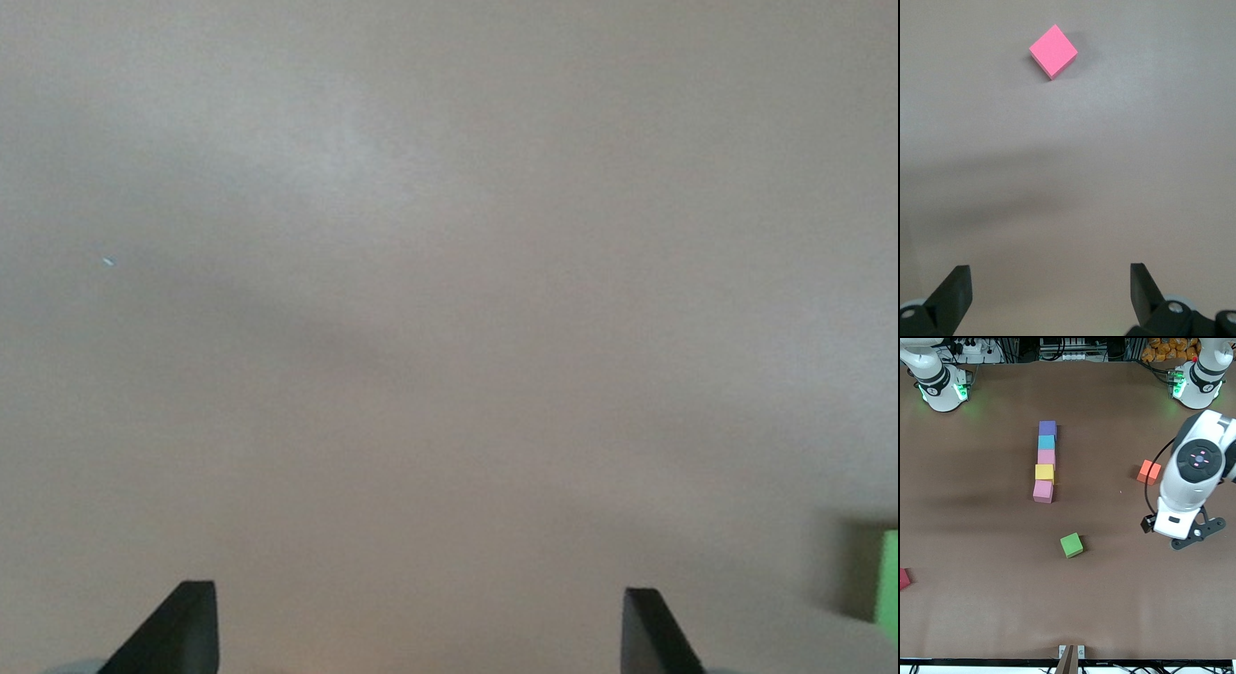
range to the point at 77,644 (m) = 0.483
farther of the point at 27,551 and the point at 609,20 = point at 27,551
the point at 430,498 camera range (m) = 0.432
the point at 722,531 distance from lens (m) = 0.403
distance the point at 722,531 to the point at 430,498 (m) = 0.179
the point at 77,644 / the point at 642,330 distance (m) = 0.445
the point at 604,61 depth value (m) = 0.397
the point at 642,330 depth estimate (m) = 0.403
